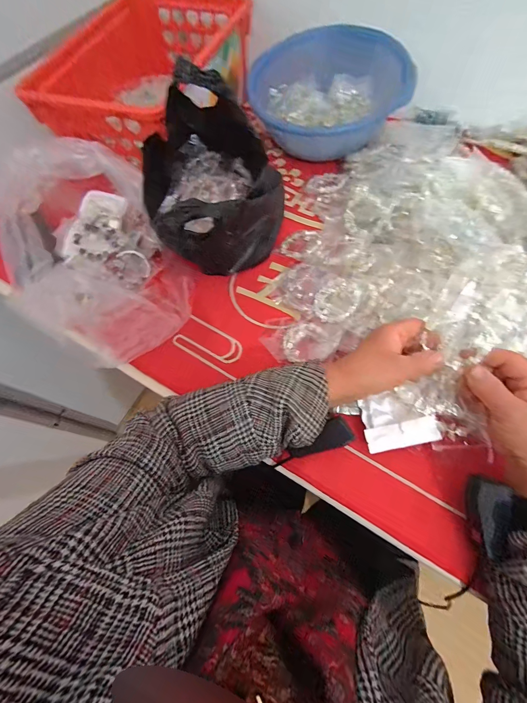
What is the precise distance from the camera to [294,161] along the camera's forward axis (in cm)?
53.0

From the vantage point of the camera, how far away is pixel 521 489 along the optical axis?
275 mm

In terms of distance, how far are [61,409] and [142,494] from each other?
720 mm

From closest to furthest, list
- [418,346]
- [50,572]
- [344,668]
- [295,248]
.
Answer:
[50,572], [344,668], [418,346], [295,248]

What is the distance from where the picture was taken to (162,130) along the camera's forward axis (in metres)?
0.375

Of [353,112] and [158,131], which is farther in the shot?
[353,112]

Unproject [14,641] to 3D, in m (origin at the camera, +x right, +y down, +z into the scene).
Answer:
(-0.104, 0.121, 0.120)

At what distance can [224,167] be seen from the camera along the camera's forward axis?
17.89 inches

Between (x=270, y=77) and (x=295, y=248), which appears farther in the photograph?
(x=270, y=77)

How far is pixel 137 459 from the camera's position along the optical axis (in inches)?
9.93

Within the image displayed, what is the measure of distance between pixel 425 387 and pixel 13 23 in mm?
738

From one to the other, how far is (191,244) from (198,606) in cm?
34.2

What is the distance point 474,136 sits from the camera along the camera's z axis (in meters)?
0.484

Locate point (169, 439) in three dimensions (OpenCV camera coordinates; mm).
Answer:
(-94, 87, 284)

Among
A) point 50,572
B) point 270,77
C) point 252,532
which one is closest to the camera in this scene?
point 50,572

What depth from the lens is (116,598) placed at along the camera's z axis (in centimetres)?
15.1

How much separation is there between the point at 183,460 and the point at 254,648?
153 mm

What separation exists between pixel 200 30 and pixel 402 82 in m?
0.387

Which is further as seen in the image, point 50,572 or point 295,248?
point 295,248

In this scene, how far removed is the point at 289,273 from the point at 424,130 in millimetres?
374

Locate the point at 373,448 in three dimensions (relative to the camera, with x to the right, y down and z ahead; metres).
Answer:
(0.121, 0.106, 0.314)

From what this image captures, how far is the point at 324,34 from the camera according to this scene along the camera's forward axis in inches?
17.72

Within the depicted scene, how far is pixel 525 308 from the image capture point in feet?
1.081
